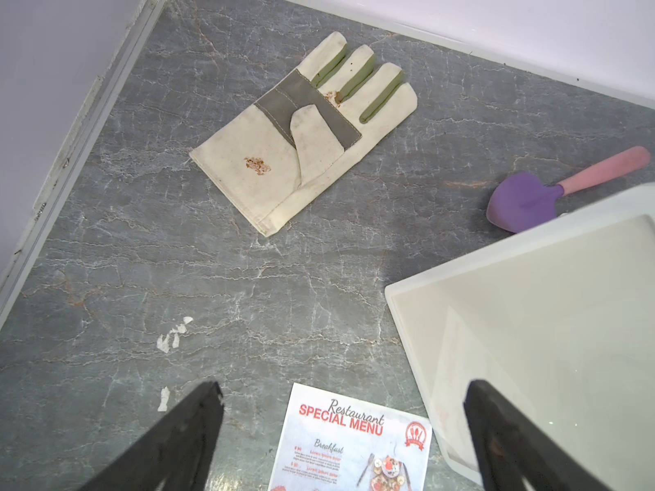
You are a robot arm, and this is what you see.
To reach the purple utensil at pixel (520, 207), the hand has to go right.
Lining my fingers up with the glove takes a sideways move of 0.031 meters to the left.
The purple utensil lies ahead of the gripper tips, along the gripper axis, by 0.244 meters.
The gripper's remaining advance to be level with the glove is 0.286 meters.
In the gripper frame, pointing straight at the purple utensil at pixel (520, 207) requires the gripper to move down.
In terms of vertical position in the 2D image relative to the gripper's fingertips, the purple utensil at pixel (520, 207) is further up.
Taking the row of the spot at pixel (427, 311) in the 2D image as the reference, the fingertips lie below it.
